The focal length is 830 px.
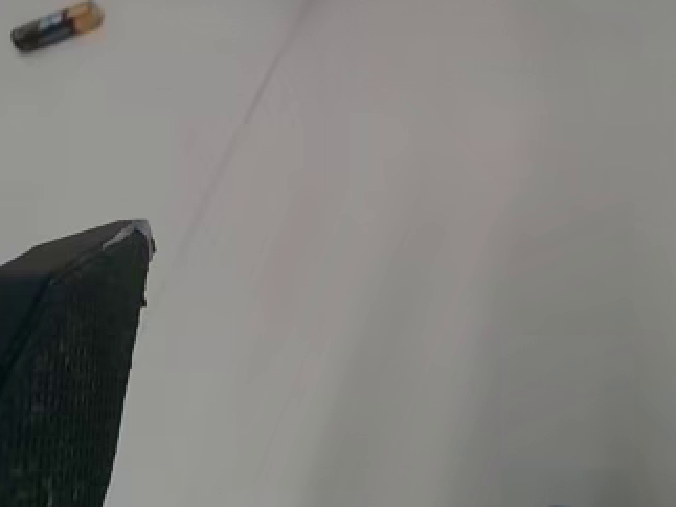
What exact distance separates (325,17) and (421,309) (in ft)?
0.525

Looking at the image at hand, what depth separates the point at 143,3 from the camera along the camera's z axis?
0.427 metres

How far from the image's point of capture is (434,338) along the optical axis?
263mm

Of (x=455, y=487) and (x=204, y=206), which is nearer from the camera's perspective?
(x=455, y=487)

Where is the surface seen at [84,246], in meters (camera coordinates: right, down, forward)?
(-0.027, -0.001, 0.089)

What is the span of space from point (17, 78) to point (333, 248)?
0.235 meters

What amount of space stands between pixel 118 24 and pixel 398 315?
0.248 meters

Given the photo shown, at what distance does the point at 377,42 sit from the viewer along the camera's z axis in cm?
34.5

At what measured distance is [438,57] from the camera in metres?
0.326

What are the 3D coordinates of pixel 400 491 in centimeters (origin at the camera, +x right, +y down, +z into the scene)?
(1.8, 6.7, 24.1)

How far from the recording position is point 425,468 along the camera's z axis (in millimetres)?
242

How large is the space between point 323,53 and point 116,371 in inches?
11.02

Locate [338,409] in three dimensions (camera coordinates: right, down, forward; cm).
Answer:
(0.0, 4.8, 26.2)

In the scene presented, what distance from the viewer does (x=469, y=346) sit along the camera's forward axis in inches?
10.09

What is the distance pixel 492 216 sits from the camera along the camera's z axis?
27.8 centimetres

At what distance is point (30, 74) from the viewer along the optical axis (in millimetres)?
432

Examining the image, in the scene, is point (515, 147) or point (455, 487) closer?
point (455, 487)

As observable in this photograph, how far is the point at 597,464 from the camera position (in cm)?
22.3

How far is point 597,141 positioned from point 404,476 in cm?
12.8

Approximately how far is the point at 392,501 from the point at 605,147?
13.4 cm
